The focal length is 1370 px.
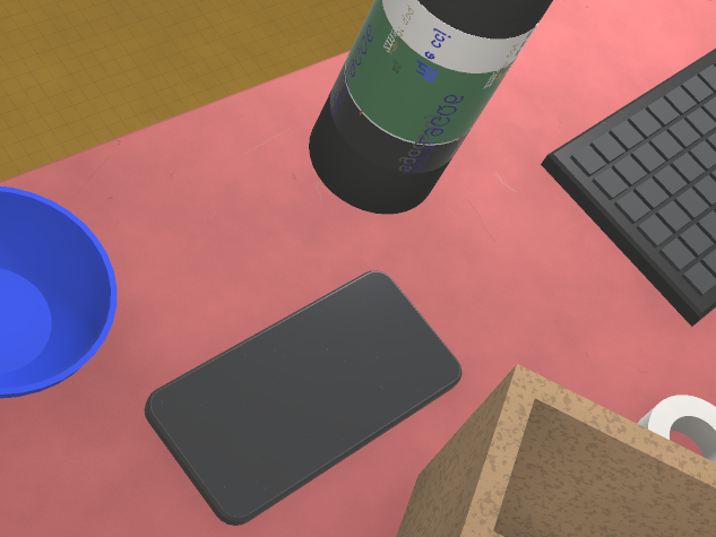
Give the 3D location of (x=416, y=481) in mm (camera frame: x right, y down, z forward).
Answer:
(29, 105, 676)

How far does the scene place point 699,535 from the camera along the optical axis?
2.017 ft

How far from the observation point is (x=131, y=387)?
0.655 meters

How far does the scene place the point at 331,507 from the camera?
25.80 inches

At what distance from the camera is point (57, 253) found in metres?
0.660

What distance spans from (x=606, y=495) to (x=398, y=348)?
0.464 feet

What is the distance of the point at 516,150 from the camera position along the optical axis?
0.816 meters

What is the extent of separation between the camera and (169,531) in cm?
62.3

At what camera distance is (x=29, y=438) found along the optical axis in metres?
0.625

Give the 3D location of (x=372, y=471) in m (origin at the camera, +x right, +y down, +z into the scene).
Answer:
(0.007, 0.100, 0.672)

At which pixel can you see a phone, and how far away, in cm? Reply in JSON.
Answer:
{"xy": [301, 396], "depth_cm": 67.2}

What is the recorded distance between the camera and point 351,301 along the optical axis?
711mm

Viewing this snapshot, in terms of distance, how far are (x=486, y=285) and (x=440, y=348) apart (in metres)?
0.060

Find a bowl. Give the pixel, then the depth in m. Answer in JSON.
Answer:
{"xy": [3, 292], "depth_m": 0.655}

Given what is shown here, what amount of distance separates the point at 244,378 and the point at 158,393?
44 mm
